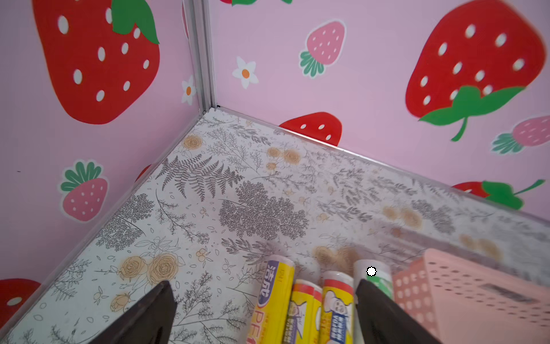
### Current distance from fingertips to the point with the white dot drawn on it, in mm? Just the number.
217

